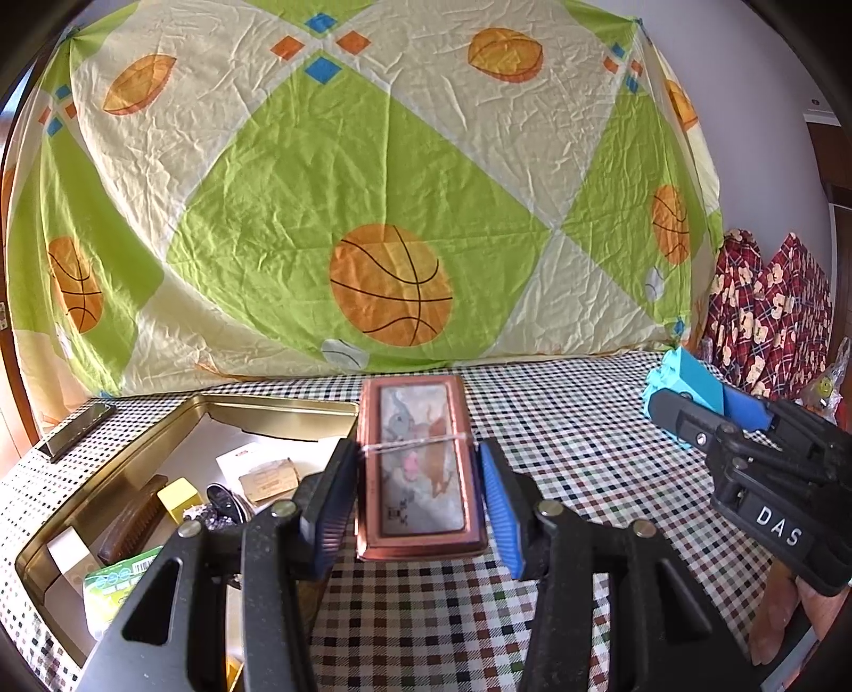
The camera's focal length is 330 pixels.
The copper-pink rectangular case is roughly 1.5 inches across.
Comparing how far the basketball-print sheet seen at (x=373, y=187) and the open gold tin are from the camera, the nearer is the open gold tin.
The vector from the yellow block seen at (x=179, y=498) to the open gold tin seen at (x=277, y=408) has a length of 5.3 inches.
